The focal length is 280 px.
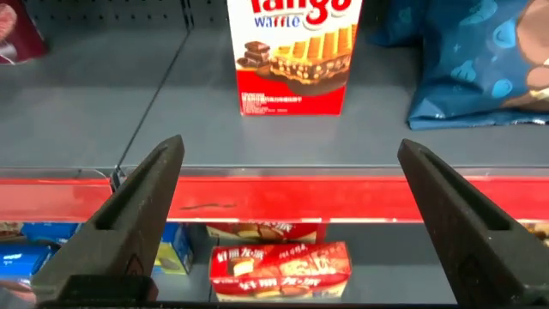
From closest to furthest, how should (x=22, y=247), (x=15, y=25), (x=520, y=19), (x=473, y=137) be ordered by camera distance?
(x=520, y=19)
(x=473, y=137)
(x=15, y=25)
(x=22, y=247)

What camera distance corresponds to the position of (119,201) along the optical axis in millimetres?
85

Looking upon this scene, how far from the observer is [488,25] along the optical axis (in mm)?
220

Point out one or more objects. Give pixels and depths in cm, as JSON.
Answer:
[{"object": "wafer box", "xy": [290, 56], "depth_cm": 24.8}, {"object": "blue bag", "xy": [467, 60], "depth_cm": 23.2}]

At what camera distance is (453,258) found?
86 mm

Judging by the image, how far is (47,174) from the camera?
229 millimetres

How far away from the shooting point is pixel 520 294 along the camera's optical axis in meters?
0.062

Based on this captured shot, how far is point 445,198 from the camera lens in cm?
9.0

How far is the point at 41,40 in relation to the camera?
373 millimetres

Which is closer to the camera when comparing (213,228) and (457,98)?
(457,98)

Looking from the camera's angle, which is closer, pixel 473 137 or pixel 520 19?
pixel 520 19

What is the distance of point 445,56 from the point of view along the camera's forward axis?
0.246 metres

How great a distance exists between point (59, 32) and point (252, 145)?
1.311ft

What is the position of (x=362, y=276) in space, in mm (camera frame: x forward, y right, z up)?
(588, 188, -256)

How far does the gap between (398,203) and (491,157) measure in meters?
0.089

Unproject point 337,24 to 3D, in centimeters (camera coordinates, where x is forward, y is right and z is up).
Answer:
(23.1, 5.3, 10.9)

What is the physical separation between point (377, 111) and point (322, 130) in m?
0.067

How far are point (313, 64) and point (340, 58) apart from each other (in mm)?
24
